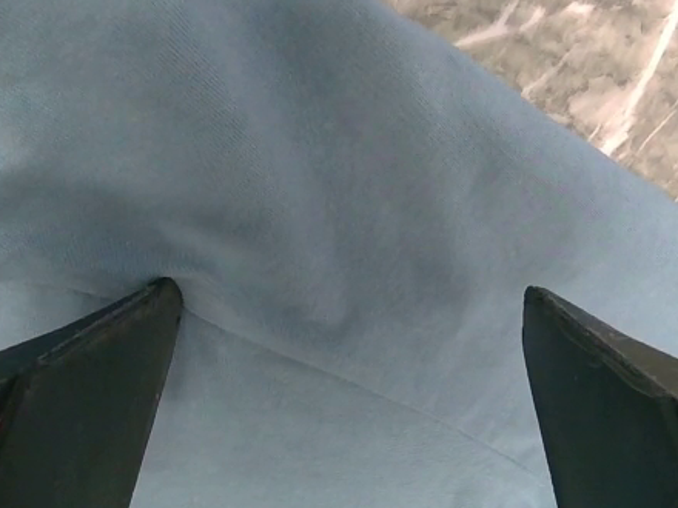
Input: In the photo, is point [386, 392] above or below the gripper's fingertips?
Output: below
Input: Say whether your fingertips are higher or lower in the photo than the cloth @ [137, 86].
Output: lower
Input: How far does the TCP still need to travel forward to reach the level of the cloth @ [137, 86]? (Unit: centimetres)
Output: 2.1
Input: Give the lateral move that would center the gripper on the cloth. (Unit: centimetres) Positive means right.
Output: -4.3
